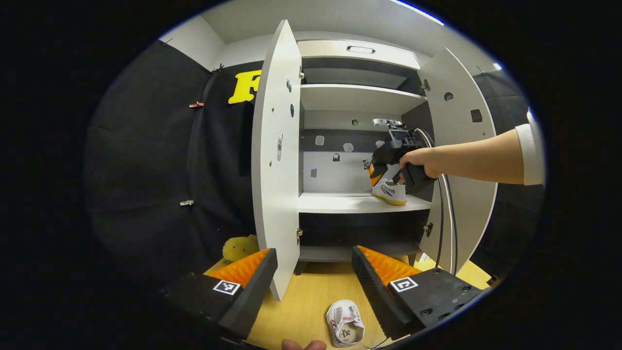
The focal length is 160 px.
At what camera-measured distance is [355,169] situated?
698 mm

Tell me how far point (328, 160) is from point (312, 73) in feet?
1.558

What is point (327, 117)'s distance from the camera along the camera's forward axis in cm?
68.2

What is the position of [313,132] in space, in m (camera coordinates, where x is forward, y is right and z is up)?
(0.696, 0.014, 0.231)

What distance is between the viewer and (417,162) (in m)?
0.241

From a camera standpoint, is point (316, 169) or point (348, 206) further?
point (316, 169)

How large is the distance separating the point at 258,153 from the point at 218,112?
0.932 meters

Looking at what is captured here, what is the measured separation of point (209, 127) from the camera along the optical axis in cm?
81.7

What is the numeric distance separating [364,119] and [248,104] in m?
0.699

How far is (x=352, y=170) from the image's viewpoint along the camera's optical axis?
700 mm

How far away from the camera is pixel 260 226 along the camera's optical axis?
0.209 meters

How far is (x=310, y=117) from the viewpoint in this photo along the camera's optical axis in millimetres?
687

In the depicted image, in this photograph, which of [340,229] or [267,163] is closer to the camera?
[267,163]

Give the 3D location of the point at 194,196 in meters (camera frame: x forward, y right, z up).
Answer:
(0.775, -0.731, -0.142)

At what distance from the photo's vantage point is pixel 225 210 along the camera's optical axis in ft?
2.824

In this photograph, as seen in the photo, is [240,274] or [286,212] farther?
[286,212]

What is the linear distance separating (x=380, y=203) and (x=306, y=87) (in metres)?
0.515

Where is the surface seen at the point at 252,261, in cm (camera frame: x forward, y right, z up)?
(11.1, -5.1, -8.5)

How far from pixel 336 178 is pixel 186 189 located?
888 mm

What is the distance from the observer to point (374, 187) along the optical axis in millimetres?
600

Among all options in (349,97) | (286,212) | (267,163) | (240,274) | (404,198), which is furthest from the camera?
(349,97)

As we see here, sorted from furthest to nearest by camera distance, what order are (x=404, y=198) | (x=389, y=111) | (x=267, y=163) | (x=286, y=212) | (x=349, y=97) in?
(x=389, y=111), (x=349, y=97), (x=404, y=198), (x=286, y=212), (x=267, y=163)

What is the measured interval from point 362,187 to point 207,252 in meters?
1.132
